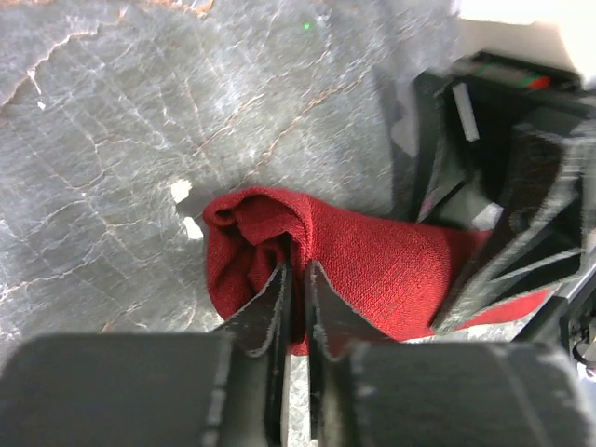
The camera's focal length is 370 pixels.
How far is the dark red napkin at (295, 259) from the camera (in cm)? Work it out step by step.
Actual span ≈ 12.0 cm
Endpoints: (208, 248), (453, 279)
Apparent span = √((453 - 208)² + (279 - 248)²) = 247 px
Distance from the camera = focal length × actual span / apparent span = 370 × 12.0 / 247 = 18.0 cm
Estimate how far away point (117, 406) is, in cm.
3.0
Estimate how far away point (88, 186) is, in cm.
12.8
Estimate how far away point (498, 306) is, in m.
0.209
